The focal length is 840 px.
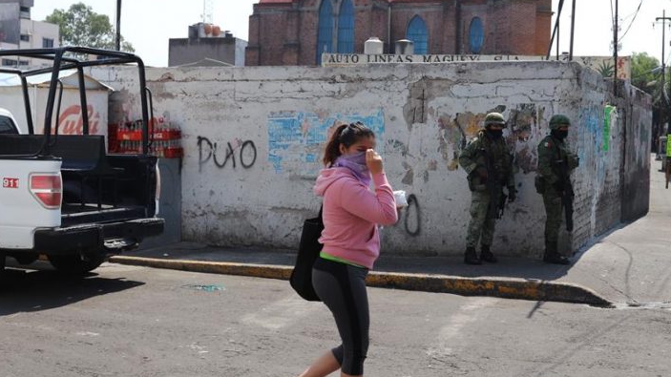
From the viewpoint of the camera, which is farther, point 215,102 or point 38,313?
point 215,102

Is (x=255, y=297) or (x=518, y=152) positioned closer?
(x=255, y=297)

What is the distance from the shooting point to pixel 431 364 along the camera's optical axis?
6225mm

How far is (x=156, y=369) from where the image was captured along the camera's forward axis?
5971 mm

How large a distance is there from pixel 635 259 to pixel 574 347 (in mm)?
4438

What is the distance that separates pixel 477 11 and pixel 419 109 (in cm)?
5249

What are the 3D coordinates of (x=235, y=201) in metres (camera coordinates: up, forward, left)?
(-0.19, 12.19, 1.45)

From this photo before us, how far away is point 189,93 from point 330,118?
226 centimetres

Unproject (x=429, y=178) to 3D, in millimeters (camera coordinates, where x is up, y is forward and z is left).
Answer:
(140, 11210, -1252)

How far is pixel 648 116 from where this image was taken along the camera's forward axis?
18.4 metres

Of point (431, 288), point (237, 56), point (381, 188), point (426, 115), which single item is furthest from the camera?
point (237, 56)

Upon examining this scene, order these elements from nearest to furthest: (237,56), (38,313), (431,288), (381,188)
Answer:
1. (381,188)
2. (38,313)
3. (431,288)
4. (237,56)

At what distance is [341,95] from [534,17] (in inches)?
1994

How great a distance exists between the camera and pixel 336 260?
179 inches

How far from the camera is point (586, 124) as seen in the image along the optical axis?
11.5 m

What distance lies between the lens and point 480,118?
430 inches

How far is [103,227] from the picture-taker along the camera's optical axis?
8502 millimetres

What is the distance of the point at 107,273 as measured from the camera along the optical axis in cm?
1020

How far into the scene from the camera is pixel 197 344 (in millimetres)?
6699

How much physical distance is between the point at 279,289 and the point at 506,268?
2776 mm

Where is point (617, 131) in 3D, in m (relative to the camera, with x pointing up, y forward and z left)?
(1.00, 14.54, -4.90)

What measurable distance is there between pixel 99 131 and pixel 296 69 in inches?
125
